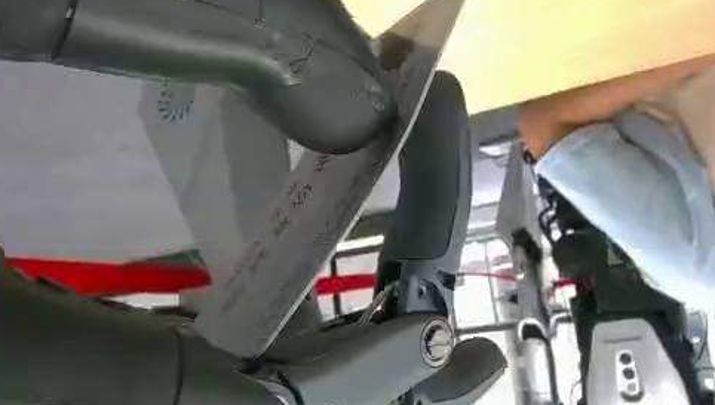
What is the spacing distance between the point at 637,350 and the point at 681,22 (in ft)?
4.66

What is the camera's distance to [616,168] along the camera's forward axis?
0.76m

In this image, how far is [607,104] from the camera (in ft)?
2.53

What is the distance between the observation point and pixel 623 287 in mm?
1801

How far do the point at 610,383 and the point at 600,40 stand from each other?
1461mm

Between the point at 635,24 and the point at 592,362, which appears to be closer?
the point at 635,24

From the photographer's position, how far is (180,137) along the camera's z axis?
1.19 meters

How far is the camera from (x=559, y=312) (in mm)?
2006

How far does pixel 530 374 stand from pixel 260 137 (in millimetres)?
1259

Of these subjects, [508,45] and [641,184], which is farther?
[641,184]

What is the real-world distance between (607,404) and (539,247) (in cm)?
53.5

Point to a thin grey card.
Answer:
(315, 211)

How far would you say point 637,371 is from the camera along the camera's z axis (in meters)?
1.74

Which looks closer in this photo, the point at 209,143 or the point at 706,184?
the point at 706,184

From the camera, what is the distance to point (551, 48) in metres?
0.56

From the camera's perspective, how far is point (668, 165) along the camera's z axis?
29.53 inches

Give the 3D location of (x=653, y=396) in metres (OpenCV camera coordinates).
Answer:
(0.803, 0.527, 1.711)

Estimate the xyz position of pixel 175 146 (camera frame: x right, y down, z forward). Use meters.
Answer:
(-0.335, -0.104, 1.193)
